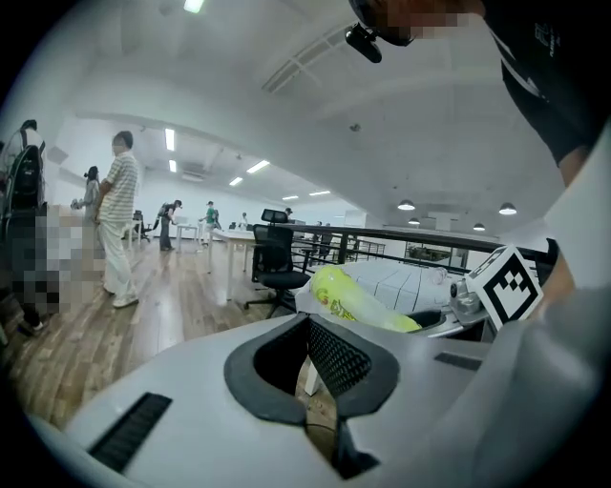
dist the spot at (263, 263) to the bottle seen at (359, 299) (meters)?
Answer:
~1.54 metres
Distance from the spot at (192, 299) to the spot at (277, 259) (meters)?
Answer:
~1.11 metres
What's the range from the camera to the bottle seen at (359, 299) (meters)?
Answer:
~0.18 metres
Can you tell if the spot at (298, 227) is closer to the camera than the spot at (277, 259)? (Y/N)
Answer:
N
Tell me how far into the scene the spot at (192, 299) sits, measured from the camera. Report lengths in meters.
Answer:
~1.32 metres
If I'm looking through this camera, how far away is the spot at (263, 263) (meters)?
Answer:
~1.61 metres
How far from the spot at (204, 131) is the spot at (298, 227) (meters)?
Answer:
~1.98 metres
